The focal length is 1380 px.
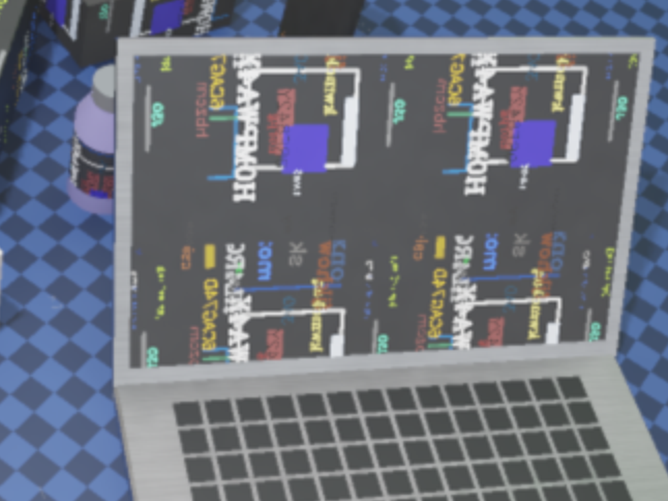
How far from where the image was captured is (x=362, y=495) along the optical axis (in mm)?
790

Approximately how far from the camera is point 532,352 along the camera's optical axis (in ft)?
2.913

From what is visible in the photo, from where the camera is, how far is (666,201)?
1.035 meters

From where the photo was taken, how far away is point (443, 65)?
81.4 cm

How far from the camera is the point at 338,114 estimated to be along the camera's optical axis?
2.626 ft

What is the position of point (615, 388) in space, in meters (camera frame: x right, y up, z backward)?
(0.176, -0.087, -0.890)

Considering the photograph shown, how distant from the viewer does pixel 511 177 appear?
2.784ft

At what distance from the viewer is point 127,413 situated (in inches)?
31.05

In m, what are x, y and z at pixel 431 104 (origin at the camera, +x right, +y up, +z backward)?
(0.056, 0.085, -0.818)

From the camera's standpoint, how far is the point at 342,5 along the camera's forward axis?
0.951 metres

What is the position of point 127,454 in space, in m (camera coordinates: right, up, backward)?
(-0.117, -0.115, -0.772)

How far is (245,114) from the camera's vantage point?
78.2cm
